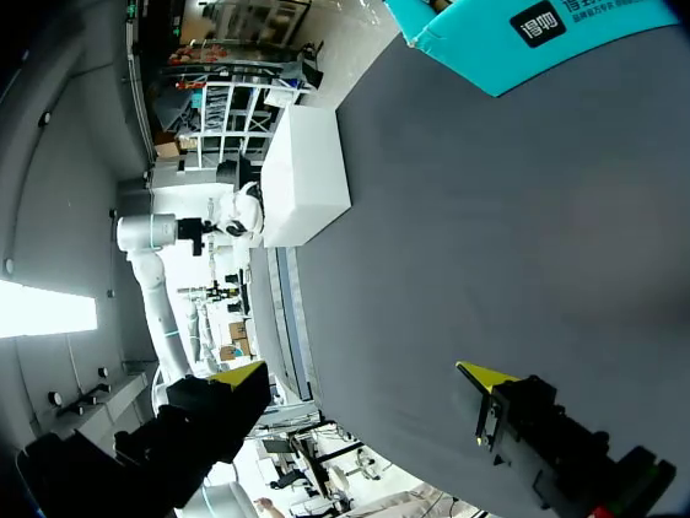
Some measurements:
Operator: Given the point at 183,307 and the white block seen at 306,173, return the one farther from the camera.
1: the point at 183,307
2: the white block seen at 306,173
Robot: 1: the point at 183,307
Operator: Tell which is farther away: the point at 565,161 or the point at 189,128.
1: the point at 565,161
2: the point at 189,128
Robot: 2: the point at 189,128
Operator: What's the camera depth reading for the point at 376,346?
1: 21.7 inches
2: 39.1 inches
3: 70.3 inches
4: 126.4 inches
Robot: 1: 21.7 inches
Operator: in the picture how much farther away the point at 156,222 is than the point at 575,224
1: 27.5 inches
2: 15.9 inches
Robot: 2: 15.9 inches
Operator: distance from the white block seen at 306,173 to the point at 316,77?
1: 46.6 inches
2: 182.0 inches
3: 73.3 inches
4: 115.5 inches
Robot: 4: 115.5 inches
